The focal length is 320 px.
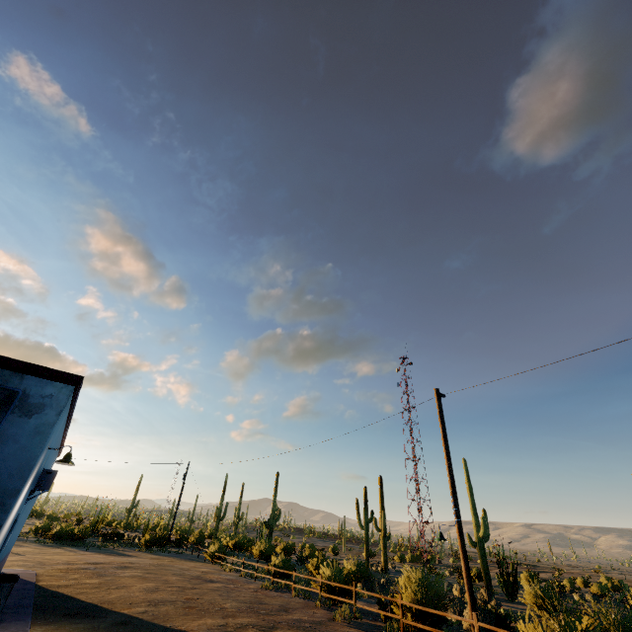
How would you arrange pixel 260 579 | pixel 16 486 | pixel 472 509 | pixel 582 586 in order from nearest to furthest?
pixel 16 486, pixel 260 579, pixel 472 509, pixel 582 586

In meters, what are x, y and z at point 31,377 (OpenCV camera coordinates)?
(-6.58, 1.42, 7.29)

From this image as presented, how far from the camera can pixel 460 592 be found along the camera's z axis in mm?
24109

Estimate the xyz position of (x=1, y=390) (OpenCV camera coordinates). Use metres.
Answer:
(-6.87, 1.63, 6.91)

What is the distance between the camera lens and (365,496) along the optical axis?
38312mm

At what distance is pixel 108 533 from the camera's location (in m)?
36.5

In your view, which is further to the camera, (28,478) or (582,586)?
(582,586)

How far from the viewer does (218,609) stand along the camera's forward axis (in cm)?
1066

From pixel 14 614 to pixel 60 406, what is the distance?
613 cm

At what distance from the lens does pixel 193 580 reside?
1681 cm

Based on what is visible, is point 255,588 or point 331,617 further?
point 255,588

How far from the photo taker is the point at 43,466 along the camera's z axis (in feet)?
32.9

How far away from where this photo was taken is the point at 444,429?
11.7 meters

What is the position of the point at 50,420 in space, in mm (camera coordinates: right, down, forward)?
(-6021, 2366, 7176)

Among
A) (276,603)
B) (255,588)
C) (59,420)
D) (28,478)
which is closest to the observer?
(28,478)

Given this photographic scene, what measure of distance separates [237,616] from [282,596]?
6255mm

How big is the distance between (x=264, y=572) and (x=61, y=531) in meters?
23.2

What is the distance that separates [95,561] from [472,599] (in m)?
22.9

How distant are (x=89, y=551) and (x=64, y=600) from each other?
886 inches

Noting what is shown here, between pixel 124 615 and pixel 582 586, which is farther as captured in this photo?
pixel 582 586

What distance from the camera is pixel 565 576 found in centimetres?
7962

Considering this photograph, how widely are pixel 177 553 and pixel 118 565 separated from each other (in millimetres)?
15770

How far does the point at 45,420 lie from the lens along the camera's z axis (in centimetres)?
712
